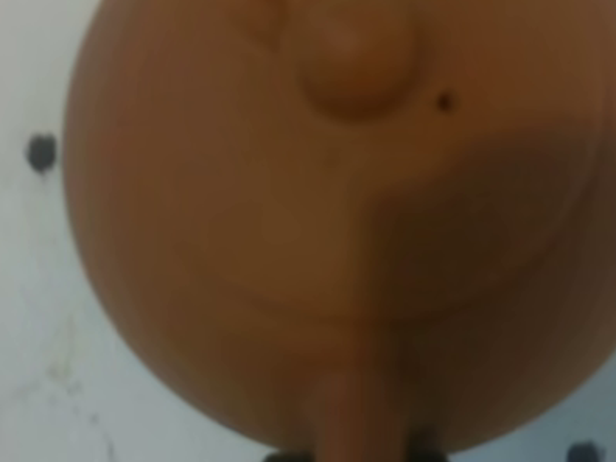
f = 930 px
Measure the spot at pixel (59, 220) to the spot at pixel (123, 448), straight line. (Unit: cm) 5.6cm
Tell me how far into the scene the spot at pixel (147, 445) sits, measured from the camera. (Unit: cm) About 21.6cm.
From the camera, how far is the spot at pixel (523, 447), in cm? Maybe 23.5cm.
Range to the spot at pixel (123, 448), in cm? The spot at pixel (123, 448) sits about 21.5cm away.
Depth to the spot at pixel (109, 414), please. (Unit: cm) Its depth is about 21.6cm.
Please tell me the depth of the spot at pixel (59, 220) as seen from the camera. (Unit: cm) Maybe 22.6cm.
